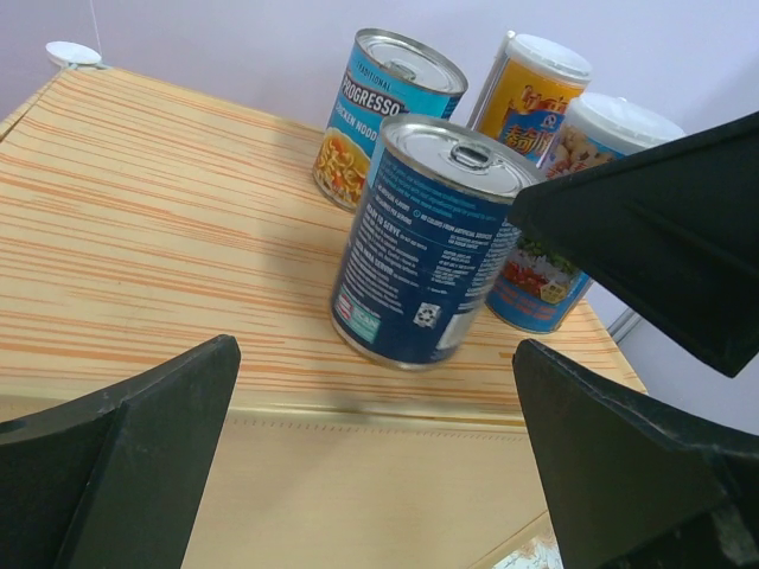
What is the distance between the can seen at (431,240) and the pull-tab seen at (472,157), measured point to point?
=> About 57 millimeters.
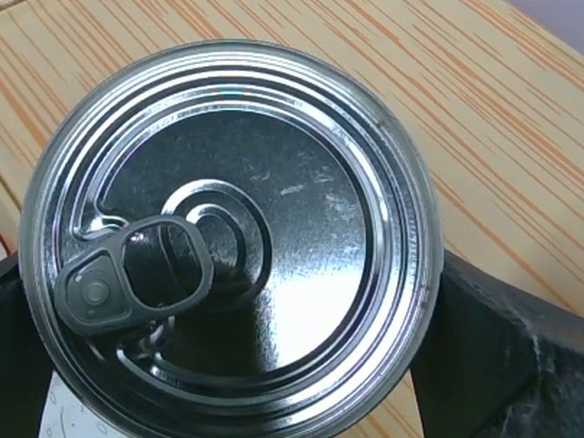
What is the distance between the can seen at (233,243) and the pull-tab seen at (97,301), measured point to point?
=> About 26 millimeters.
